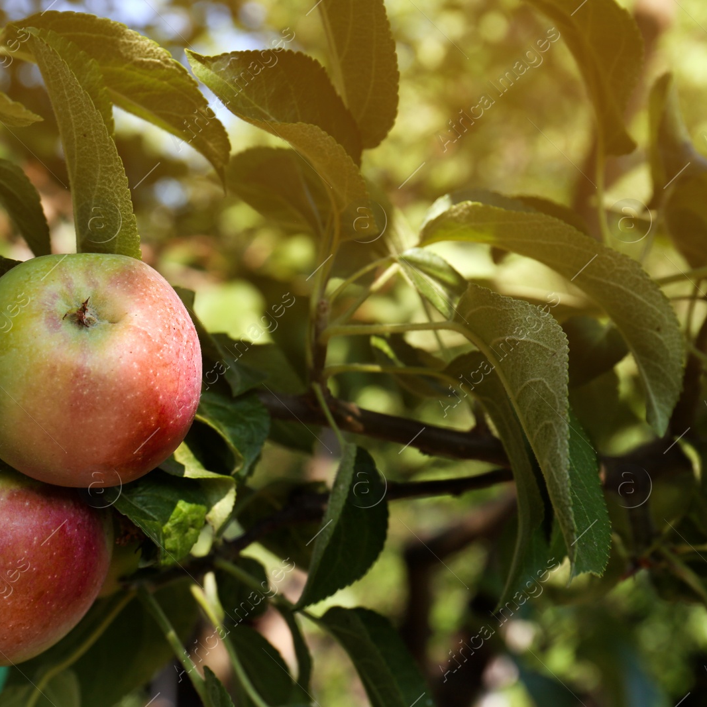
- The green leaf at <530, 383> or the thin stem at <389, 328>, which one's closer? Reply in plain English.
- From the camera's viewpoint, the closer of the thin stem at <389, 328> and the green leaf at <530, 383> is the green leaf.
- The sunlit leaf at <592, 280> or the point at <52, 572>, which one's closer? Reply in plain English.
- From the camera's viewpoint, the closer of the point at <52, 572> and the sunlit leaf at <592, 280> is the point at <52, 572>.
- Looking at this photo, what's the depth of the point at <601, 277>? Reply in plain English.
- Looking through the camera, the point at <601, 277> is about 32.0cm away.
- How far away from the viewer does the point at <72, 564> sit? Reply in plain English.
- The distance from the camera to the point at <72, 564> is 28.6cm.
